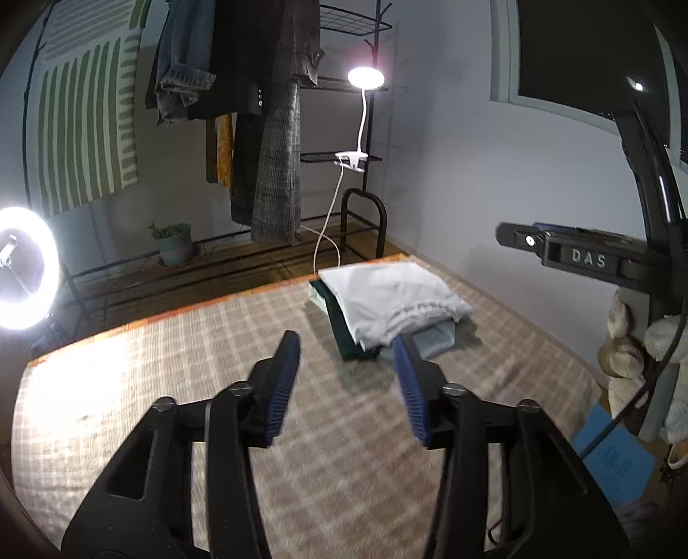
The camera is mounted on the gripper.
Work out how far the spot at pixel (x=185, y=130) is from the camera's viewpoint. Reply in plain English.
By my estimate, the spot at pixel (x=185, y=130) is 103.7 cm from the camera.
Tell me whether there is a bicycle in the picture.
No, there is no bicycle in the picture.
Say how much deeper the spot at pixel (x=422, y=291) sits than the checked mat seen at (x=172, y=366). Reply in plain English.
The camera's distance to the spot at pixel (x=422, y=291) is greater than its distance to the checked mat seen at (x=172, y=366) by 14.8 cm.
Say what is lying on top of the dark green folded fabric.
A white piece of fabric is lying on top of the dark green one.
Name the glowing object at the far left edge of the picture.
It is a lit ring light.
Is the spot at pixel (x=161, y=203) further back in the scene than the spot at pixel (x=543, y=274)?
yes
